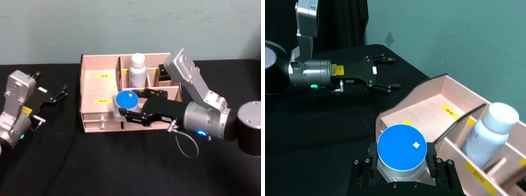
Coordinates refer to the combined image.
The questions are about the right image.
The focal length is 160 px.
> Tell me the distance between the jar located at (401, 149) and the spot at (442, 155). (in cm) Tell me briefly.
Best guess: 17.1 cm.
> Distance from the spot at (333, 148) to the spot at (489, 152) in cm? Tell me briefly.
About 30.2 cm.
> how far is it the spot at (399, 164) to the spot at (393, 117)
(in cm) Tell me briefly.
About 19.0 cm.
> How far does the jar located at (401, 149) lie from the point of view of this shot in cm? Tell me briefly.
Roughly 14.6 cm from the viewpoint.
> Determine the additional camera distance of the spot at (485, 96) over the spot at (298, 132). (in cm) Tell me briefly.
Close to 8.5 cm.
